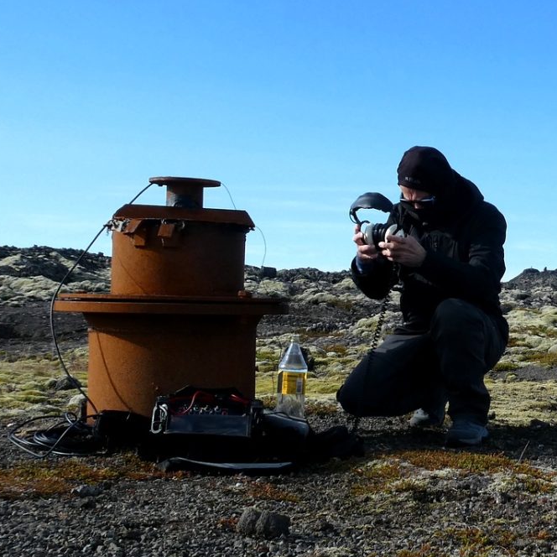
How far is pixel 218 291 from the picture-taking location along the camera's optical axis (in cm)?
614

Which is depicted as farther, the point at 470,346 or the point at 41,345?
the point at 41,345

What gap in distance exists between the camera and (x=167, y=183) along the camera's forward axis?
629 cm

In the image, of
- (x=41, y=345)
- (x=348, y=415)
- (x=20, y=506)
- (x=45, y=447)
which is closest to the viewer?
(x=20, y=506)

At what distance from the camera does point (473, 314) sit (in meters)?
5.90

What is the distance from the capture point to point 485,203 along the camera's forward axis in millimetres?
6141

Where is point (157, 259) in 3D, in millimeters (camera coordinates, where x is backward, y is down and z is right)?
(-6077, -128, -824)

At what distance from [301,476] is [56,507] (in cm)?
143

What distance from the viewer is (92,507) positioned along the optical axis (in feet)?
14.0

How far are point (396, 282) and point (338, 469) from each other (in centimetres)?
165

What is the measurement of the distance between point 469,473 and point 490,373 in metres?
6.56

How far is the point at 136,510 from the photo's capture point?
420 cm

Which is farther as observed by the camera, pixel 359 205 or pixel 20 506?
pixel 359 205

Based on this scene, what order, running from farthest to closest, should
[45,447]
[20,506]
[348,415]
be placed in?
[348,415] → [45,447] → [20,506]

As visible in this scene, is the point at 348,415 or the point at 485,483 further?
the point at 348,415

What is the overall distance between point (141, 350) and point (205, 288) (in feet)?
1.97

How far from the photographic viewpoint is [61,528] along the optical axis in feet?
12.5

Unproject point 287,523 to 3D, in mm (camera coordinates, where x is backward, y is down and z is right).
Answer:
(-3776, 1037, 37)

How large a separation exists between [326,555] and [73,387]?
250 inches

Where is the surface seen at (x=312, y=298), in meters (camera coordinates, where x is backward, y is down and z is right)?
(-23.90, 0.53, 0.91)

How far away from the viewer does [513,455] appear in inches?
217

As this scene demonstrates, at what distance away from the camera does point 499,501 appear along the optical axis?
171 inches

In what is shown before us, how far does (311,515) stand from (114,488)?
3.84 feet
